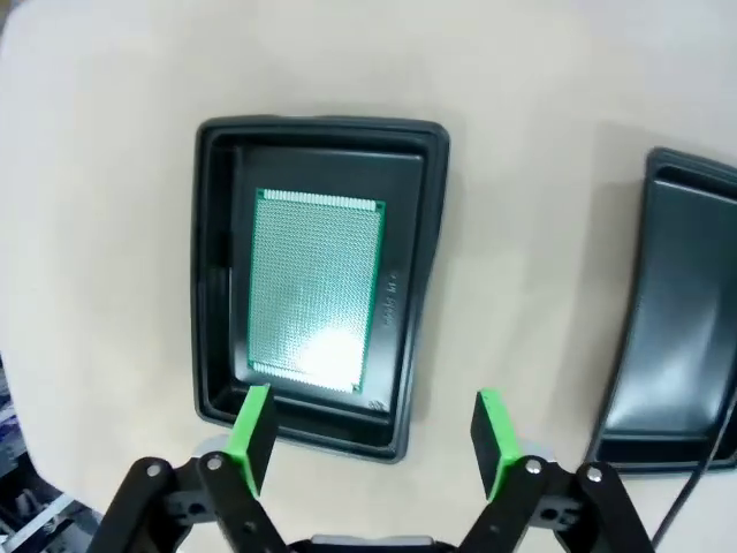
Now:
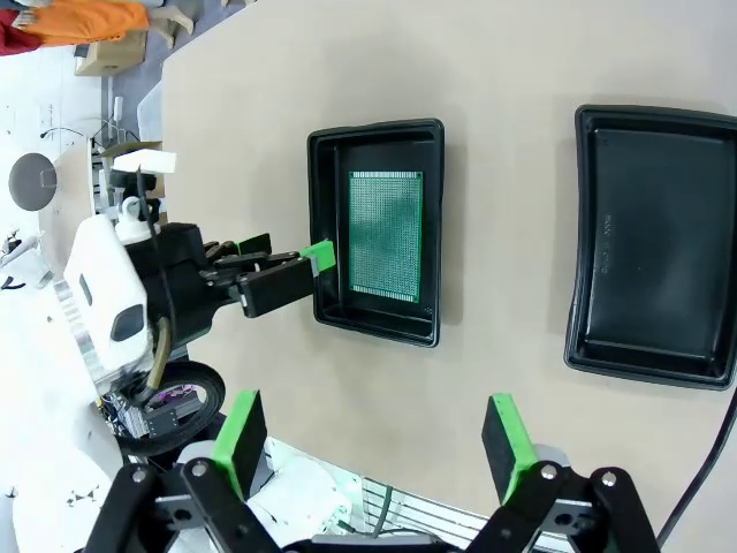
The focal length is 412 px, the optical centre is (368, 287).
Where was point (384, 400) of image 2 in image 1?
[300, 508]
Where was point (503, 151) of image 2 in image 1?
[518, 186]
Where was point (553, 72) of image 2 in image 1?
[598, 88]
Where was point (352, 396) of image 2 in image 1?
hidden
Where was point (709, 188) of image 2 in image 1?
out of view
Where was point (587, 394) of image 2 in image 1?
hidden
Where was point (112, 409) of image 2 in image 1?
out of view
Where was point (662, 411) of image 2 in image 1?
[657, 494]
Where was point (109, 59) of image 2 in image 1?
out of view
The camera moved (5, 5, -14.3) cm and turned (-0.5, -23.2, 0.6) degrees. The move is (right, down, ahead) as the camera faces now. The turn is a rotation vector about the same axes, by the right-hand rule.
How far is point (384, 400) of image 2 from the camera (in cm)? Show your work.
Same point in image 1: (300, 508)
Lens distortion: too large to triangulate
Depth by eye ~ 43.3 cm
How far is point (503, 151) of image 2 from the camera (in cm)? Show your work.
Same point in image 1: (518, 186)
Lens distortion: too large to triangulate
Depth by eye ~ 30.5 cm
